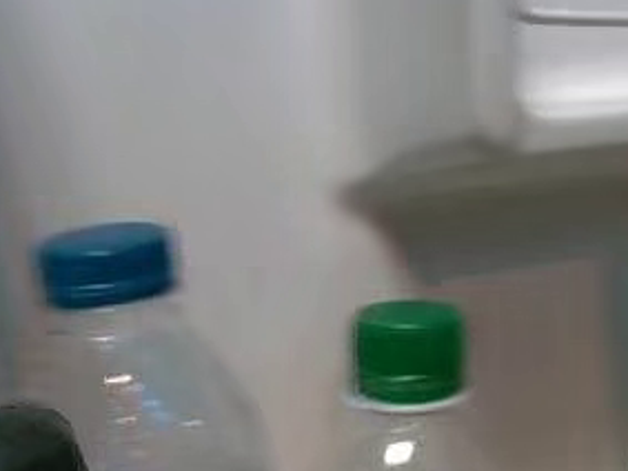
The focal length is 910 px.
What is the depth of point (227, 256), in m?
0.256
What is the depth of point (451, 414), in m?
0.236
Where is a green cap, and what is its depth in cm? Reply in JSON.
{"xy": [409, 341], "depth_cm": 22.1}
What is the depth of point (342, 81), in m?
0.251
